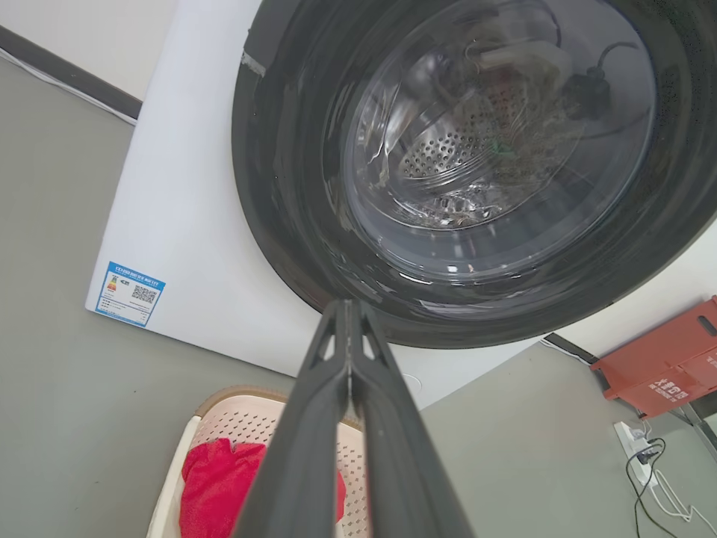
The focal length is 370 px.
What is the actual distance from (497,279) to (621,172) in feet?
0.571

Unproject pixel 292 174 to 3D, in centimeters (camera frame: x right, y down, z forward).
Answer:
(-6.4, -9.0, 33.9)

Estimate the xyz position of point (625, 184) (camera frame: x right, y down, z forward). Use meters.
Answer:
(0.279, -0.088, 0.370)

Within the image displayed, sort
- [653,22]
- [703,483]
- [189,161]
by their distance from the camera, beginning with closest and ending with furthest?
1. [653,22]
2. [189,161]
3. [703,483]

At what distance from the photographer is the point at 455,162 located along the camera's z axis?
393mm

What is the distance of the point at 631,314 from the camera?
3.522 ft

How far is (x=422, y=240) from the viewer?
0.445 metres

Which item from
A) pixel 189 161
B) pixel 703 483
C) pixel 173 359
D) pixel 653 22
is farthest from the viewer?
pixel 703 483

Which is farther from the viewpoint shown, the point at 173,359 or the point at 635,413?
the point at 635,413

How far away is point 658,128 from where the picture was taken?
323 mm

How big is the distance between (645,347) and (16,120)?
1.731m

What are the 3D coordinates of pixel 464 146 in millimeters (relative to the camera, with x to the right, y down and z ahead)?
(112, -131, 380)

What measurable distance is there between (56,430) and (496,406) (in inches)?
33.42

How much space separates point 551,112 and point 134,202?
1.484 ft

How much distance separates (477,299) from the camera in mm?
451

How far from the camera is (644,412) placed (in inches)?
47.34

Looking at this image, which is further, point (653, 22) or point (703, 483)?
point (703, 483)

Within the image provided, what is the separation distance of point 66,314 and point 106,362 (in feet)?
0.314

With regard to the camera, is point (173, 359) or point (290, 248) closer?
point (290, 248)

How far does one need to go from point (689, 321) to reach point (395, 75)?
1.265 metres

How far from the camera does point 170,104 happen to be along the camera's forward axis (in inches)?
12.54

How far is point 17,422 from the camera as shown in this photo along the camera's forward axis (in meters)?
0.399

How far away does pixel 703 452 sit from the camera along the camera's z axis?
137.2cm
